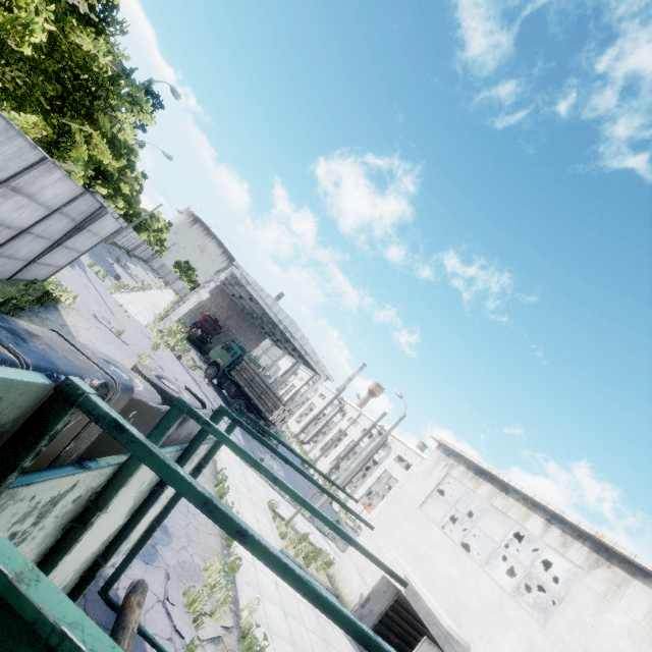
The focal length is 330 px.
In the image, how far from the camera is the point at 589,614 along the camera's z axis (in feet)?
29.6

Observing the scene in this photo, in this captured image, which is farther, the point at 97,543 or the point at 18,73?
the point at 18,73

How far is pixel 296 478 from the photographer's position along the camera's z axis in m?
27.7

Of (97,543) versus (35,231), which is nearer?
(97,543)

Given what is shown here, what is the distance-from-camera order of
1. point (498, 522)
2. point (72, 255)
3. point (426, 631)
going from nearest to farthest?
1. point (72, 255)
2. point (426, 631)
3. point (498, 522)

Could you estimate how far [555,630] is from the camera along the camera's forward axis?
9156 mm

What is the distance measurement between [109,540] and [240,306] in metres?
44.8

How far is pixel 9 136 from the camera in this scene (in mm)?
5219

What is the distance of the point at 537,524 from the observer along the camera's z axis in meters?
11.3

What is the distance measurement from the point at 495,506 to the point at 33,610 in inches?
604

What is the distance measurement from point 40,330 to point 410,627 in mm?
18628

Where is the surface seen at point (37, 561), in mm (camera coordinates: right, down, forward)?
(-2307, 1883, 2604)

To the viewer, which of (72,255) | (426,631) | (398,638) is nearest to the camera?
(72,255)

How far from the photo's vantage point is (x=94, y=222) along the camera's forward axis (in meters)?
11.3

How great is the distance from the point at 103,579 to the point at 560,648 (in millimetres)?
11570

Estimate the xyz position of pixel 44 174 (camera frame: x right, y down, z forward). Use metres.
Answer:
(-5.96, -3.20, 6.89)

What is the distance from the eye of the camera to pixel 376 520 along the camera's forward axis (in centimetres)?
1517

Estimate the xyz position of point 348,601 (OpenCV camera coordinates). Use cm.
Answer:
(92, 1107, 1309)

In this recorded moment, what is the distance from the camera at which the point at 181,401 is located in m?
3.02

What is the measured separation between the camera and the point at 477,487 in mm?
13547

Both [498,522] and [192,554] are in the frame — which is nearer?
[192,554]

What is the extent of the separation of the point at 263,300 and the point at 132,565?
23.5 metres

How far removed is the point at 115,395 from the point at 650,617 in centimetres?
1344
